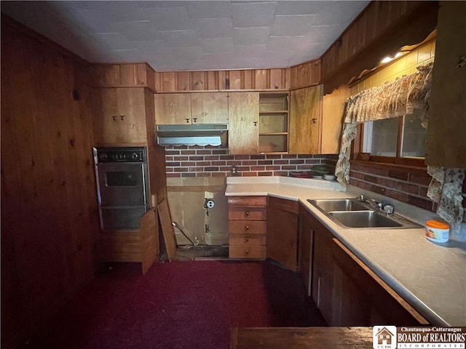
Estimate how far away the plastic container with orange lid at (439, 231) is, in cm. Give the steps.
Endpoints: (425, 231), (449, 231)
True size ≈ 12.8 cm
Apparent size = 449 - 425 = 24 px
Focal length ≈ 210 px
Depth = focal length × true size / apparent size = 210 × 12.8 / 24 = 112.0 cm
